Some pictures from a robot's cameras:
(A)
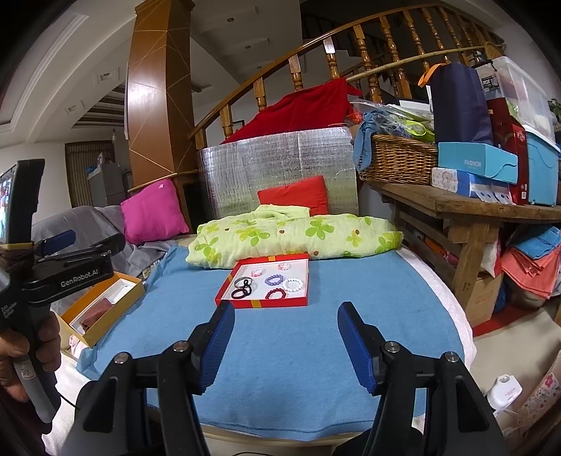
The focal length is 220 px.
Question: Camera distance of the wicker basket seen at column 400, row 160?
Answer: 763 mm

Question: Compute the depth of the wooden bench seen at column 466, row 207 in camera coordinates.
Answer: 455 mm

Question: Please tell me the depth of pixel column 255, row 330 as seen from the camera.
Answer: 491 mm

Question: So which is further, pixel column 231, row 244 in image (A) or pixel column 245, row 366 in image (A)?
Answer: Pixel column 231, row 244 in image (A)

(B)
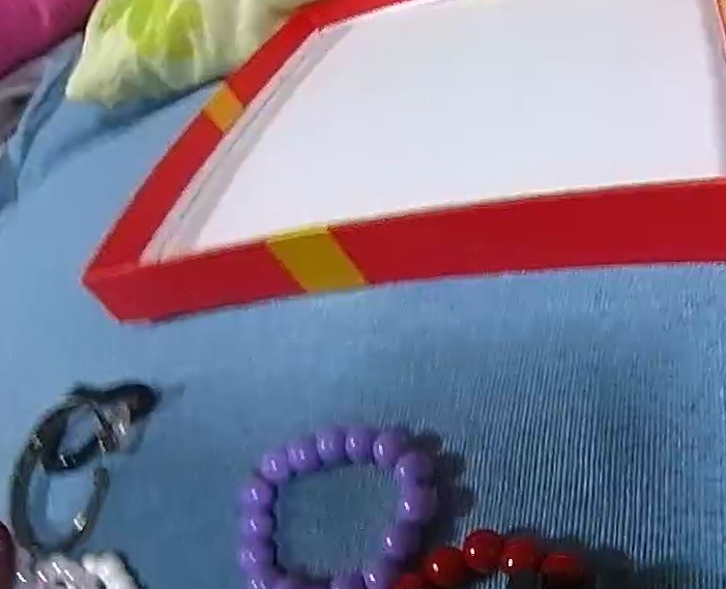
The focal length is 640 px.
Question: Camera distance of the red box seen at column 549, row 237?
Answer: 172 mm

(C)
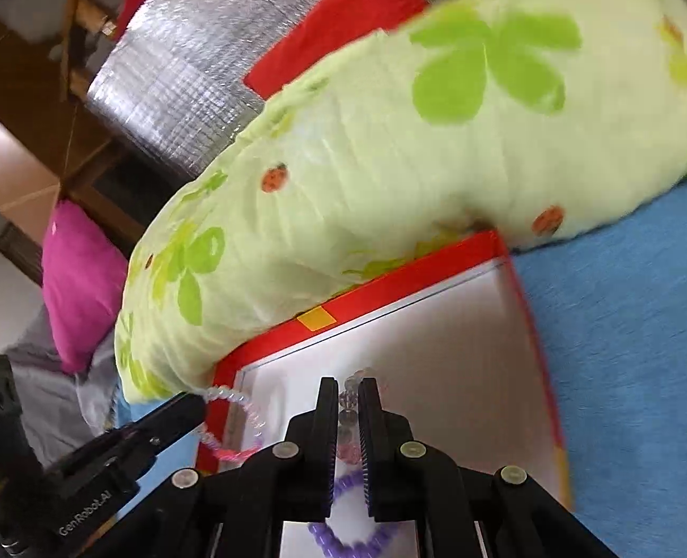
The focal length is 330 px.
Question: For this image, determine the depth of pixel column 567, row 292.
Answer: 142 mm

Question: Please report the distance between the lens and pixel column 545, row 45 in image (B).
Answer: 280 mm

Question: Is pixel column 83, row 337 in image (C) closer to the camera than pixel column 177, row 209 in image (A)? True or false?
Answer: True

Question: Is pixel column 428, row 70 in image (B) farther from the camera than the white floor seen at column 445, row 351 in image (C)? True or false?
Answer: True

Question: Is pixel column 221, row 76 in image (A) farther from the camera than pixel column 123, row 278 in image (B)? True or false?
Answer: True

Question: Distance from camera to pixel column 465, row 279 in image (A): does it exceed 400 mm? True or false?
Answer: True

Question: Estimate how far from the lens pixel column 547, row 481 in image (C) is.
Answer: 96 mm

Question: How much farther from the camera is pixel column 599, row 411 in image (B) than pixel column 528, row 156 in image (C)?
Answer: 28 mm

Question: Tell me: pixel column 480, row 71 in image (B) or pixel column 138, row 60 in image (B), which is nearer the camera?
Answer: Pixel column 480, row 71 in image (B)

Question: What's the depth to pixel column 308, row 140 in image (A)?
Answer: 1171 mm

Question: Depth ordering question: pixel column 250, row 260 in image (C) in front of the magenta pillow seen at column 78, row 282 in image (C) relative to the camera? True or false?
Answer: True

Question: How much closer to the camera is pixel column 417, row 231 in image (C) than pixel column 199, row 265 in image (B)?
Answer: 80 mm

